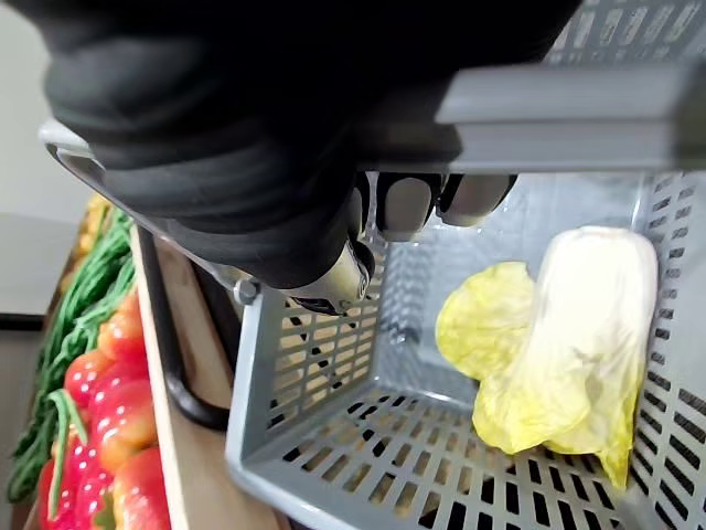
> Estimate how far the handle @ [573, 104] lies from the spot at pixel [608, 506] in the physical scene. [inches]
10.7
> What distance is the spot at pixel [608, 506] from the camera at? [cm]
21.3
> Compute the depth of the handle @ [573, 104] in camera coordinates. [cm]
5.5
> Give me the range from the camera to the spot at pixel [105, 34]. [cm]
3.7
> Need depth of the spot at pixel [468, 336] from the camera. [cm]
29.5
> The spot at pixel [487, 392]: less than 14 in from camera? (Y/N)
Y.
